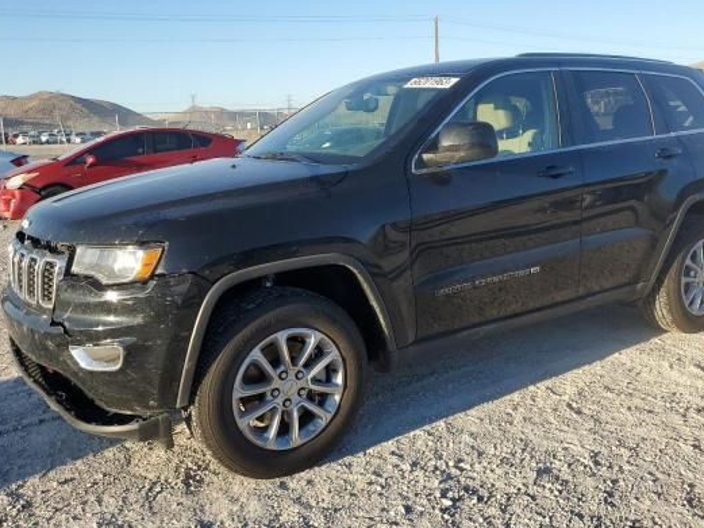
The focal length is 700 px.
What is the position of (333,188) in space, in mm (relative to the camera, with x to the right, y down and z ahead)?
(-87, -349, 3254)

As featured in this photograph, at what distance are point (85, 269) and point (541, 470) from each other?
216cm

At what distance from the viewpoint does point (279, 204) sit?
3105 millimetres

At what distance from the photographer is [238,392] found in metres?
3.04

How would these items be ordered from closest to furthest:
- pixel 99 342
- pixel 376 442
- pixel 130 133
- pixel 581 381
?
pixel 99 342
pixel 376 442
pixel 581 381
pixel 130 133

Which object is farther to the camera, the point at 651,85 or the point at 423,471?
the point at 651,85

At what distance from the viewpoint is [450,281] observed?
355 cm

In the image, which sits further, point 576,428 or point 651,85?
point 651,85

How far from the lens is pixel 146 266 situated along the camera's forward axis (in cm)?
284

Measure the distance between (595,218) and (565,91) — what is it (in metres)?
0.78

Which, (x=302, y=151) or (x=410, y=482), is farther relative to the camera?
(x=302, y=151)

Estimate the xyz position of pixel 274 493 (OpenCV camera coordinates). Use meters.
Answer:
(-0.33, 1.00, 3.08)

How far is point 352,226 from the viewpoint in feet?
10.6

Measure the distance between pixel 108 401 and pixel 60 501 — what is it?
516 mm

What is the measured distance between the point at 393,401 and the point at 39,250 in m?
1.97

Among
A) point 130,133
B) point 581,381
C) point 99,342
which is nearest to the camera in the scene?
point 99,342

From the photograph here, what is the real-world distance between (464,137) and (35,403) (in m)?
2.80

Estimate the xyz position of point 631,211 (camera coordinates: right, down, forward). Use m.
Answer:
(1.73, -0.33, 4.31)

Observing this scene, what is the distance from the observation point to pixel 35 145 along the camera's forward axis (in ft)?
164

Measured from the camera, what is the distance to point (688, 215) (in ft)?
15.7

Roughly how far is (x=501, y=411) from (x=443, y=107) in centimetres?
165

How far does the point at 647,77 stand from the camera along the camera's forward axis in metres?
4.71

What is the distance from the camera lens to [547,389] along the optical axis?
4018 millimetres
